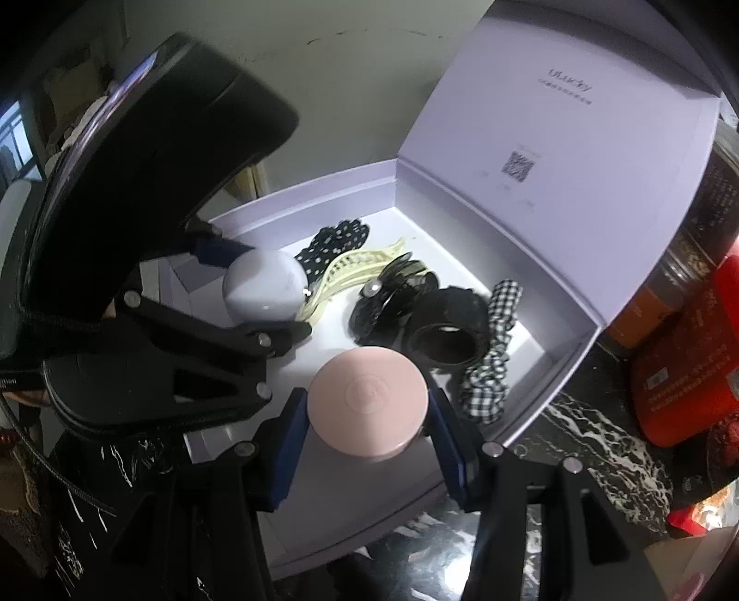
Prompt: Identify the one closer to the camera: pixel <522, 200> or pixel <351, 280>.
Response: Pixel <522, 200>.

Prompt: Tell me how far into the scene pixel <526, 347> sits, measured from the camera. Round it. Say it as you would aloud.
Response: Eighteen centimetres.

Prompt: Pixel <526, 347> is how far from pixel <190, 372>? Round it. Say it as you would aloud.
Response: Twenty centimetres.

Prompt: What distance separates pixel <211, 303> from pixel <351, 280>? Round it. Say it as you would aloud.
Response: Twelve centimetres.

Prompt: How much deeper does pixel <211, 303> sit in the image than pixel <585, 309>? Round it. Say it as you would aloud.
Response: Seven centimetres.

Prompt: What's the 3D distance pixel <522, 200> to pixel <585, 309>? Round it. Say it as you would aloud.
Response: Eight centimetres.

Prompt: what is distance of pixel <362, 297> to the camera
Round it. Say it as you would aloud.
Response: Eighteen centimetres.

